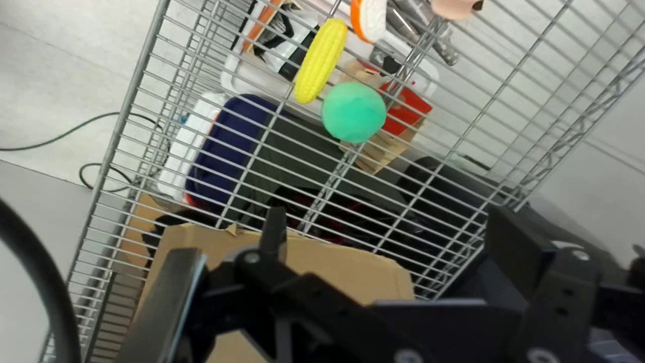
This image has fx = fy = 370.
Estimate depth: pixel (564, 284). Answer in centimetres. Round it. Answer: 9
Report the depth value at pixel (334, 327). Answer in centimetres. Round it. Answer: 8
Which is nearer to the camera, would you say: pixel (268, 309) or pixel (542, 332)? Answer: pixel (542, 332)
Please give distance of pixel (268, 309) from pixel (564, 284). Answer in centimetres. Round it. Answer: 8
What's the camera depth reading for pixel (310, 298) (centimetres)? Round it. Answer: 9
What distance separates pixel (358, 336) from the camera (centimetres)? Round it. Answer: 7
